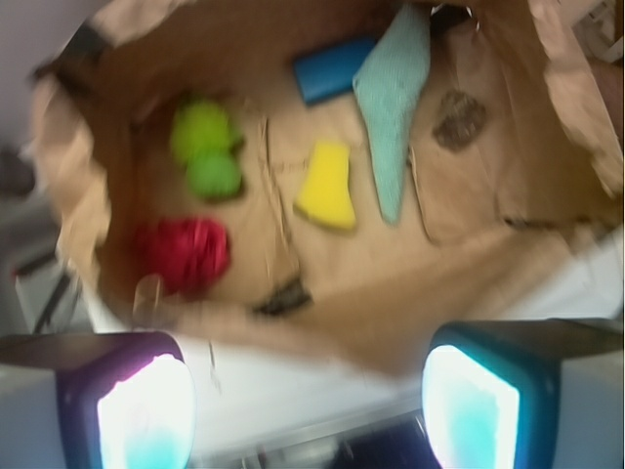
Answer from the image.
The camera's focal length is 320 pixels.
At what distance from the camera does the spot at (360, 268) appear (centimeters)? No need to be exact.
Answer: Approximately 25 centimeters.
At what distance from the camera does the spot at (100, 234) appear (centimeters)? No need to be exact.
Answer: Approximately 14 centimeters.
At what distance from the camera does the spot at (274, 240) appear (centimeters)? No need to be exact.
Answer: Approximately 25 centimeters.
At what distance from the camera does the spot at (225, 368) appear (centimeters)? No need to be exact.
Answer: Approximately 26 centimeters.
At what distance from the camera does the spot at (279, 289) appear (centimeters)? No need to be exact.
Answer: Approximately 25 centimeters.
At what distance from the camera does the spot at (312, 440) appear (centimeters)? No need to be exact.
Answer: Approximately 24 centimeters.
